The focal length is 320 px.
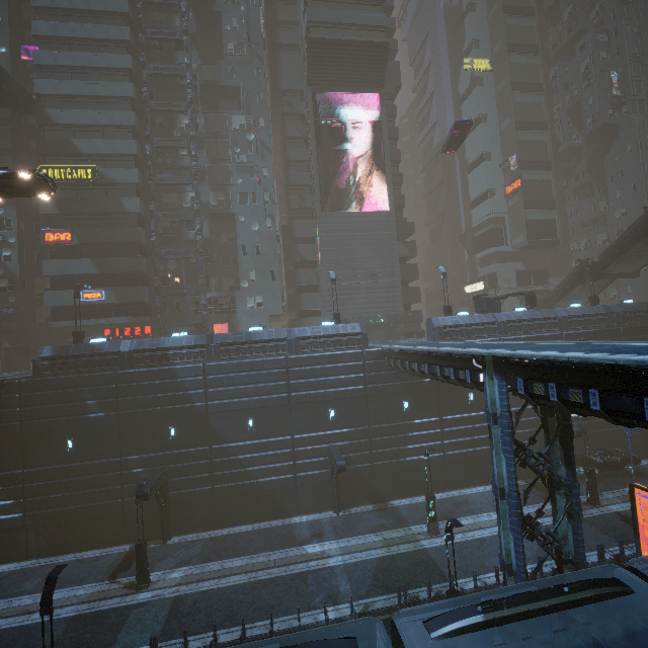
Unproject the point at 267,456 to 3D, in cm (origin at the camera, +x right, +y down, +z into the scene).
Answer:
(-416, 978, 2398)

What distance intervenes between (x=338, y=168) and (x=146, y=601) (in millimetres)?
59641

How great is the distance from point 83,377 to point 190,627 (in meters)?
16.5

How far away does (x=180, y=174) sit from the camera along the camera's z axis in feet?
113

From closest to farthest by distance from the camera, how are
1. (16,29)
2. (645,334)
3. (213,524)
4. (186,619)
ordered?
1. (186,619)
2. (213,524)
3. (645,334)
4. (16,29)

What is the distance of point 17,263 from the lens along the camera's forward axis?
32.1m

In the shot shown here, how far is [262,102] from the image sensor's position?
38.2m

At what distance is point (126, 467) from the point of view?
22516mm

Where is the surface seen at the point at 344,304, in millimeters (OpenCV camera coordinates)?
(2362, -2247, 36875)

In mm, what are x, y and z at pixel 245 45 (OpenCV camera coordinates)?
(-9165, -32581, 37844)

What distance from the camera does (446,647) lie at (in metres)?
9.26

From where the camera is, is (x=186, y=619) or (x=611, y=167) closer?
(x=186, y=619)

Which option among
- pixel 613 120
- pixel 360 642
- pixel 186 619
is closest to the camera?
pixel 360 642

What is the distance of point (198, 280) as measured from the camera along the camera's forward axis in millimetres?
37500

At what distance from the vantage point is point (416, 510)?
77.7 ft

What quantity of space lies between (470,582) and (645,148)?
211 feet

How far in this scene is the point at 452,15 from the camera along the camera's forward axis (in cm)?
5559

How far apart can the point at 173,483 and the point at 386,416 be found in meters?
16.3

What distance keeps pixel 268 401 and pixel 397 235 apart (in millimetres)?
28273

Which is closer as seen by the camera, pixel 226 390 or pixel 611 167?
pixel 226 390

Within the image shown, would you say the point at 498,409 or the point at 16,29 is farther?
the point at 16,29

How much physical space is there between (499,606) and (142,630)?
53.6 ft

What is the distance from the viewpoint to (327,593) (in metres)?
16.7
